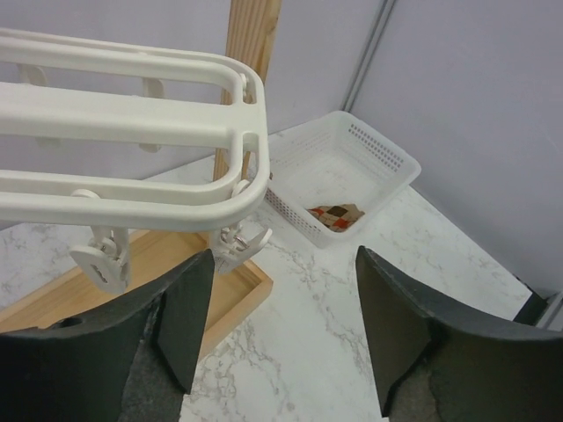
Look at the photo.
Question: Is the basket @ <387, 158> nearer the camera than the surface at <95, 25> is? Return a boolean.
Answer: False

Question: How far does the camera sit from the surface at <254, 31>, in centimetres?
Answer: 30.5 cm.

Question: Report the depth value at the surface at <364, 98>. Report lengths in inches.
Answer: 39.4 in.

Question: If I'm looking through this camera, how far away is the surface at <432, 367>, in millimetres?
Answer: 71 mm.

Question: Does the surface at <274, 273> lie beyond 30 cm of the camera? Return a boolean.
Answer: True

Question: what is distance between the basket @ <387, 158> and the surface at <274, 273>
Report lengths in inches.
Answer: 16.5 in.

